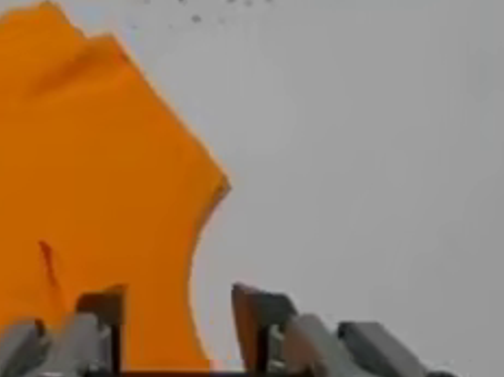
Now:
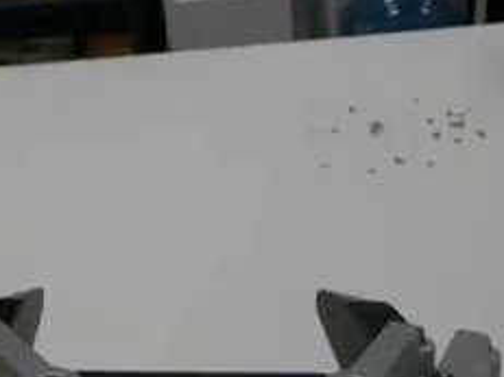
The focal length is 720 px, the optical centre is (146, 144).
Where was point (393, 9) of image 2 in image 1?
out of view
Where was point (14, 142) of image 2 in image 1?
out of view
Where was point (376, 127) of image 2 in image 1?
out of view
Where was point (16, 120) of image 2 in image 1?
out of view
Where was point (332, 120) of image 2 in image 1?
out of view
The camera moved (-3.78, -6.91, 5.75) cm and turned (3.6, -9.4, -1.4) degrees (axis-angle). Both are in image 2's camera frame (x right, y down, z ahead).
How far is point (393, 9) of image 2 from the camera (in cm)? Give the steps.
In image 1: out of view, so can't triangulate
Depth by eye ≈ 171.8 cm
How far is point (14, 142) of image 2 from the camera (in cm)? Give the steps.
In image 1: out of view, so can't triangulate
Depth by eye ≈ 59.5 cm
